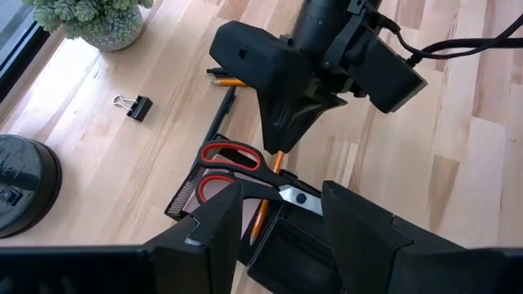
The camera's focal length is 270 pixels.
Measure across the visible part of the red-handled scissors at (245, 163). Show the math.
True size: about 3.2 cm
Opposite edges: (243, 173), (250, 146)
Size in the image = sqrt((250 - 243)^2 + (173 - 146)^2) = 28 px
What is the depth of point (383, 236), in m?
0.06
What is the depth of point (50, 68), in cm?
39.1
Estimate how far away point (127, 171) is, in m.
0.34
